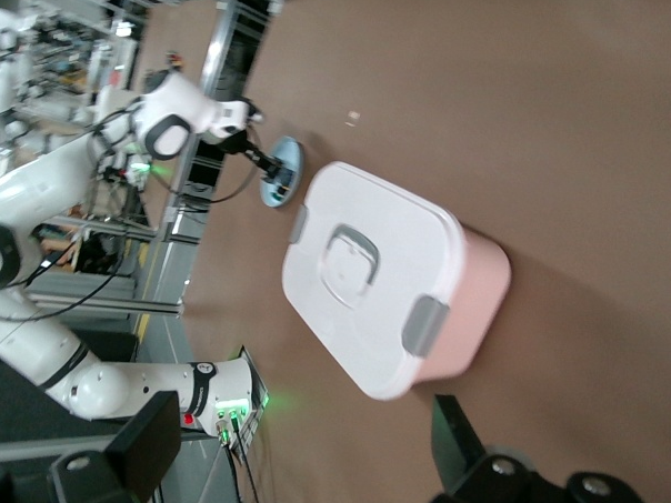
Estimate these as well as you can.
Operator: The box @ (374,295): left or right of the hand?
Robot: right
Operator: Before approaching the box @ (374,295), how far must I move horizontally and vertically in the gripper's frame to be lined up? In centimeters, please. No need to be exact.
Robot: right: 6; down: 4
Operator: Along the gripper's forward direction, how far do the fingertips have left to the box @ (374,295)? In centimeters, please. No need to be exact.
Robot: 36
